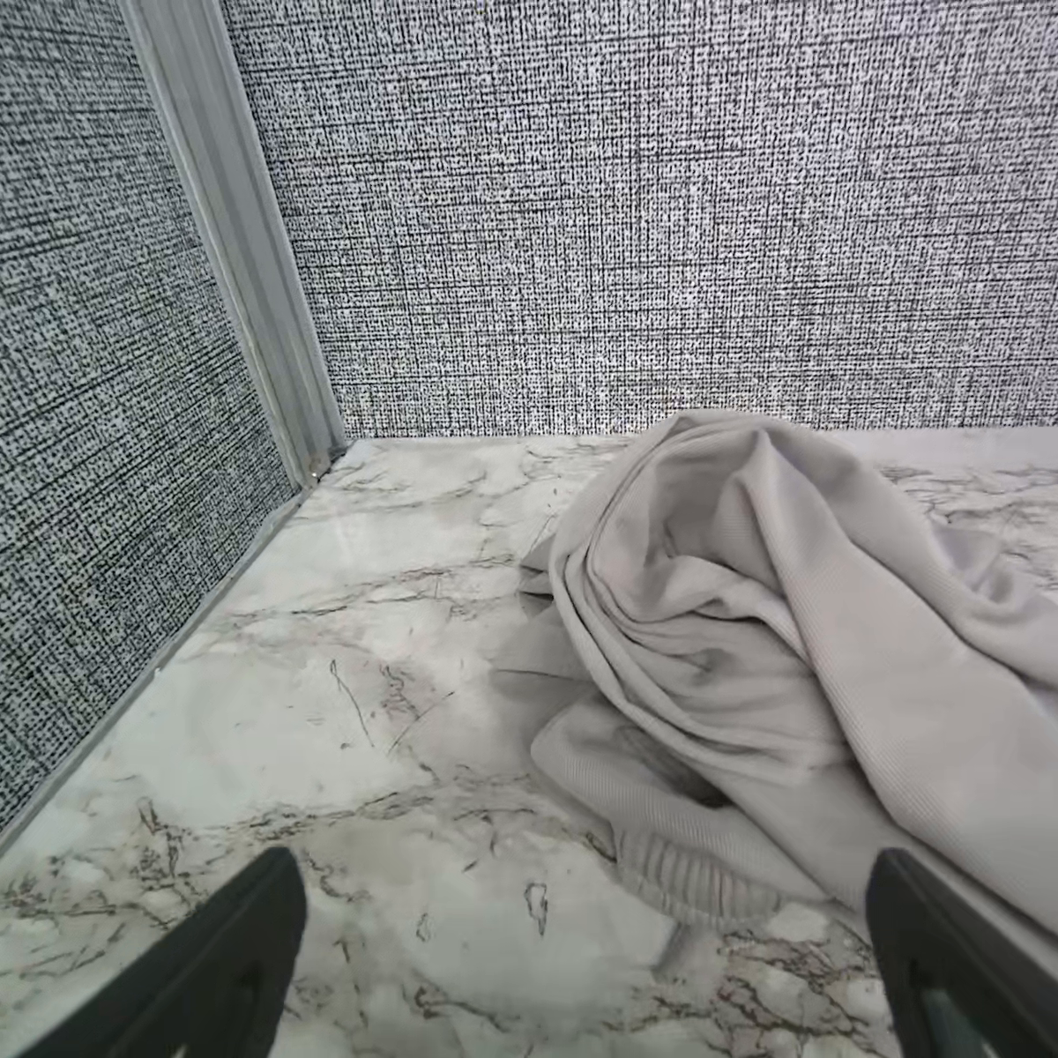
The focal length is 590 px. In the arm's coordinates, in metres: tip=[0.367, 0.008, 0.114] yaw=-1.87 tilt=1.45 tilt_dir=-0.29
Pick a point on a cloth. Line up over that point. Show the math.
Cloth: at (838, 689)
Spot straight below the gripper: below the picture
Offset right in the picture ≈ 0.068 m
Offset up in the picture ≈ 0.059 m
Picture right, in the arm's axes = (cos(yaw), sin(yaw)) = (cos(-1.87), sin(-1.87)) = (-0.295, -0.956)
Picture up, in the arm's axes = (-sin(yaw), cos(yaw)) = (0.956, -0.295)
Move = offset right * picture right + offset up * picture up = 0.068 * (-0.295, -0.956) + 0.059 * (0.956, -0.295) = (0.036, -0.082) m
Target = tip + move = (0.367, 0.008) + (0.036, -0.082) = (0.403, -0.074) m
Length of the move = sqrt(0.036^2 + (-0.082)^2) = 0.090 m
Lined up before the move (within 0.02 m)? 0.090 >= 0.02, so no
